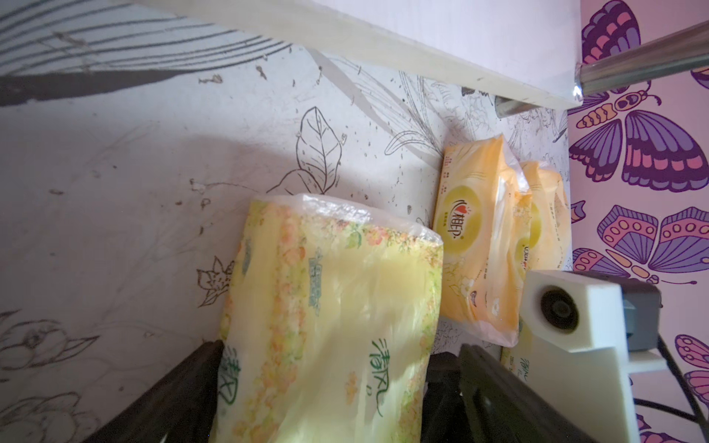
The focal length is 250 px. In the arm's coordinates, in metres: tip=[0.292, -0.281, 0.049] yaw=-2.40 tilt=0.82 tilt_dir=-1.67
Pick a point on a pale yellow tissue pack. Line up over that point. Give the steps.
Pale yellow tissue pack: at (333, 287)
Spot straight below the gripper: (343, 357)
Offset right in the picture ≈ -0.008 m
Offset up in the picture ≈ 0.027 m
Picture right, in the arm's axes = (cos(yaw), sin(yaw)) = (cos(-2.40), sin(-2.40)) = (-0.737, -0.675)
Picture up, in the arm's axes = (-sin(yaw), cos(yaw)) = (0.675, -0.737)
Move = offset right * picture right + offset up * picture up = -0.008 * (-0.737, -0.675) + 0.027 * (0.675, -0.737) = (0.024, -0.014) m
Goal = tip + move = (0.292, -0.281) + (0.024, -0.014) = (0.316, -0.295) m
Length of the move = sqrt(0.024^2 + (-0.014)^2) = 0.028 m
Lined up before moving (within 0.02 m)? 0.028 >= 0.02, so no
